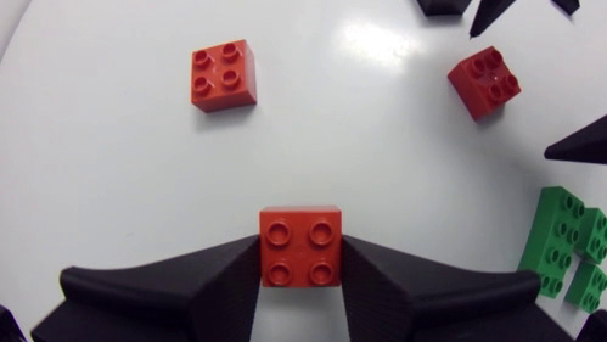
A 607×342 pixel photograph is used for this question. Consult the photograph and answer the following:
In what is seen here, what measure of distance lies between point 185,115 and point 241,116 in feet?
0.118

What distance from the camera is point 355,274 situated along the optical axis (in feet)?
0.260

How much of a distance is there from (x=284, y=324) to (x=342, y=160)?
94 mm

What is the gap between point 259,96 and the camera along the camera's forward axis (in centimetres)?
14.7

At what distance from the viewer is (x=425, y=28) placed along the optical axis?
0.467 feet

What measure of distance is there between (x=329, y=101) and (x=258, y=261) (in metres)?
0.088

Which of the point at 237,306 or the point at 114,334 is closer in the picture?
the point at 114,334

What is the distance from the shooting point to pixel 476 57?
4.58 inches

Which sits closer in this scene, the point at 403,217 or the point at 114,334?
the point at 114,334

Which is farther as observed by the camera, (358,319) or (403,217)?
(403,217)

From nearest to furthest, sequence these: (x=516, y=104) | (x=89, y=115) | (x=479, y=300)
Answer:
(x=479, y=300) < (x=516, y=104) < (x=89, y=115)

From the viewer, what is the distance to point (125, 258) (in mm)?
146

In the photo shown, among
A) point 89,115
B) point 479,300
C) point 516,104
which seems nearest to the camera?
point 479,300

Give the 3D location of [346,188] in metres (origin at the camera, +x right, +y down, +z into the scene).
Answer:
(0.022, 0.009, 0.138)

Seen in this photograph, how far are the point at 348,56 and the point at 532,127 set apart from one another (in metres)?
0.128

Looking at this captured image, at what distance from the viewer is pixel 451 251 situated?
13.0 cm

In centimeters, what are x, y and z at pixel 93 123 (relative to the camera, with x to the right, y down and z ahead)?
(-15.4, -3.4, 15.8)

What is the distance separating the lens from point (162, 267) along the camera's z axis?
2.30 inches

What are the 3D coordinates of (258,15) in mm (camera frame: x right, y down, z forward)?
(-28, -98, 152)

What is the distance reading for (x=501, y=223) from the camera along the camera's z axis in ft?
0.420

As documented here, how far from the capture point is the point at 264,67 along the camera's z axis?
0.486 ft

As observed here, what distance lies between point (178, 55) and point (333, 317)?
0.599ft
